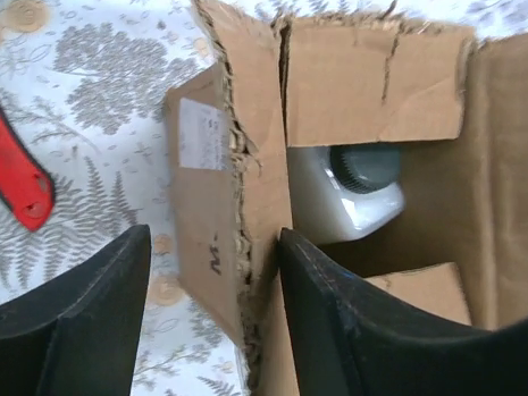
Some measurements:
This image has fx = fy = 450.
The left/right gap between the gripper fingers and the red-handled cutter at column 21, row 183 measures 14.4 centimeters to the left.
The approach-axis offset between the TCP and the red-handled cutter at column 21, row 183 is 12.6 centimeters.
